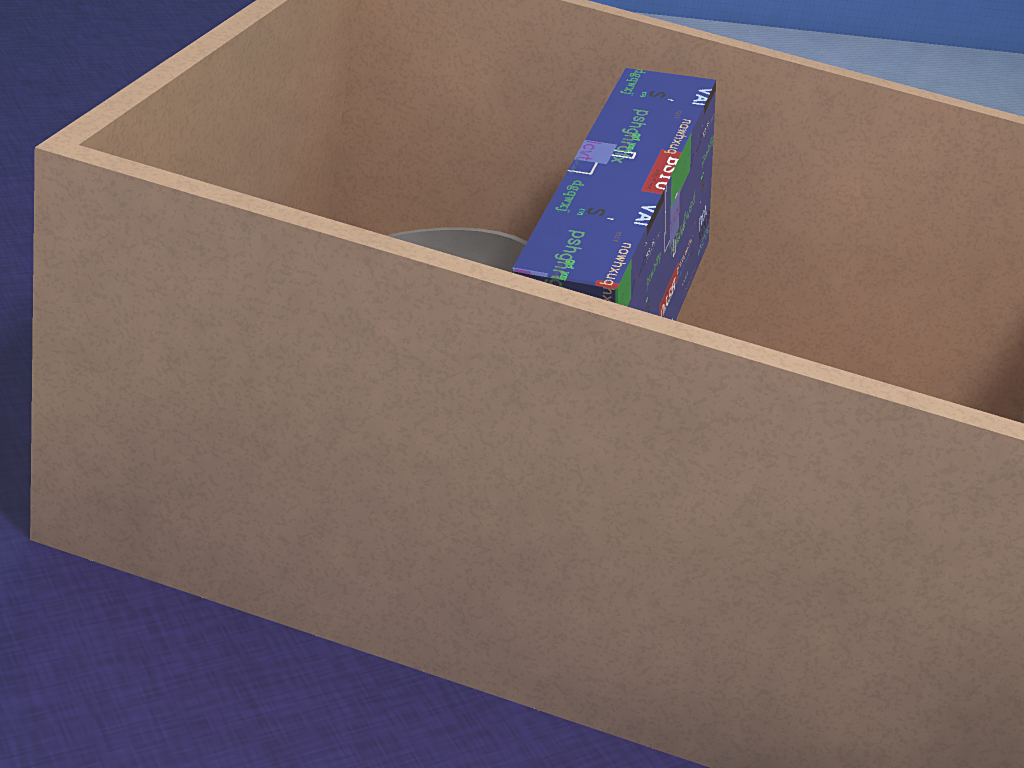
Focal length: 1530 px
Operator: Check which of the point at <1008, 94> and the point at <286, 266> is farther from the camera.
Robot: point at <1008, 94>
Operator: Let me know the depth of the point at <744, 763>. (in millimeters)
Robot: 560
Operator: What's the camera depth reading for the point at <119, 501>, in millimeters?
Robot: 580
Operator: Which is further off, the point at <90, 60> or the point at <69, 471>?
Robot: point at <90, 60>
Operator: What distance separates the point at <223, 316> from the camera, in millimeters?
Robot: 525
